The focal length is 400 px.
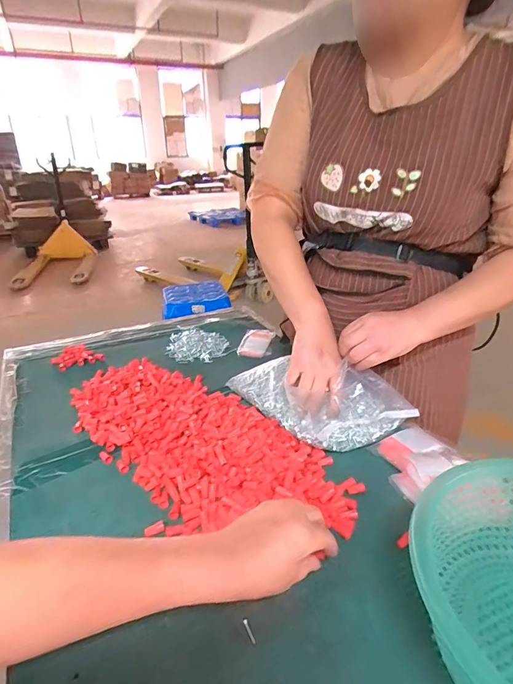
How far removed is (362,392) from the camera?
63.9cm

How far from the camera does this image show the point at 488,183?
57.6 cm

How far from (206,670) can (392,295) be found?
0.540 m

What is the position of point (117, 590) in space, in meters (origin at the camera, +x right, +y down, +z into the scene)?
(-0.104, 0.186, 0.297)

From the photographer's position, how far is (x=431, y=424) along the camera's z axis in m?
0.714

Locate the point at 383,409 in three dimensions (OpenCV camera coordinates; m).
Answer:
(0.205, 0.109, 0.639)

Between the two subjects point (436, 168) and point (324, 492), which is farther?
point (436, 168)

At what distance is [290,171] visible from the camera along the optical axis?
28.09 inches

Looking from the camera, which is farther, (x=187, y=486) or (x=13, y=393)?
(x=13, y=393)

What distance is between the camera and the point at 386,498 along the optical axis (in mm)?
517

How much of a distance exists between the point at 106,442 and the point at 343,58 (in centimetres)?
71.8

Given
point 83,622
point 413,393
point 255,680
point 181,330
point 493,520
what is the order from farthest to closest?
point 181,330, point 413,393, point 493,520, point 255,680, point 83,622

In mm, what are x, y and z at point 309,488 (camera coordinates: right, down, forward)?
(66, 183, 495)

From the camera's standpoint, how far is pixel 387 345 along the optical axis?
60.4cm

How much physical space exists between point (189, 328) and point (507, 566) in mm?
803

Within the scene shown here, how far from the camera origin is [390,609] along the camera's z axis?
1.286 feet

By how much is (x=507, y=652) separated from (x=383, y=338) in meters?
0.379

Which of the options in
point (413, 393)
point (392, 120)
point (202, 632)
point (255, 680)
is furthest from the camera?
point (413, 393)

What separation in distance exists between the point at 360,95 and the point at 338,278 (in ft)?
0.913

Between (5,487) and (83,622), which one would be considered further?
(5,487)

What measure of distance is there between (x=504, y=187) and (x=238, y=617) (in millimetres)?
661

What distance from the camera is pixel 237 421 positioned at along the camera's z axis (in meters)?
0.598

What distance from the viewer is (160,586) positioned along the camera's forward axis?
306mm
